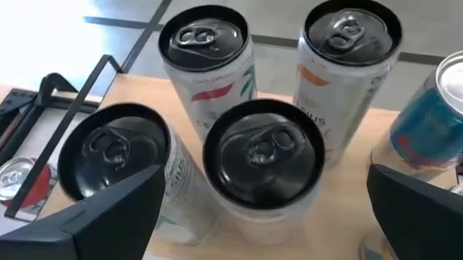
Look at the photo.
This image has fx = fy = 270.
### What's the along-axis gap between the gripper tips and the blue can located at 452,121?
4.8 centimeters

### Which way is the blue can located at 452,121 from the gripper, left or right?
right

